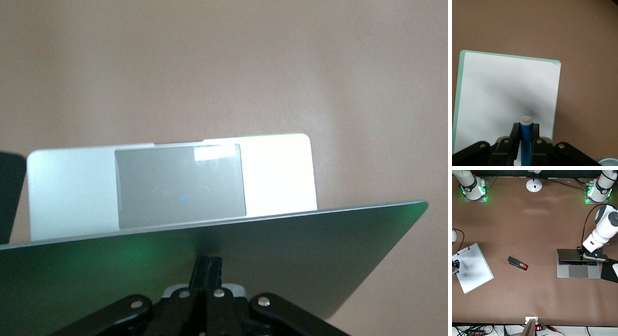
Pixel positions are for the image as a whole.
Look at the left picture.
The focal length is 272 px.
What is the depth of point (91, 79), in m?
0.295
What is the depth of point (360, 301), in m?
0.319
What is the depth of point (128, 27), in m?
0.306
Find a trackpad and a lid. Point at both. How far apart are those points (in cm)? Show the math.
Trackpad: at (180, 185), depth: about 29.4 cm
Lid: at (301, 253), depth: about 17.7 cm
Gap in the image plane: about 10.5 cm
Depth gap = 29.4 - 17.7 = 11.7 cm
Distance = sqrt(gap in the image plane^2 + depth gap^2) = sqrt(10.5^2 + 11.7^2) = 15.7 cm
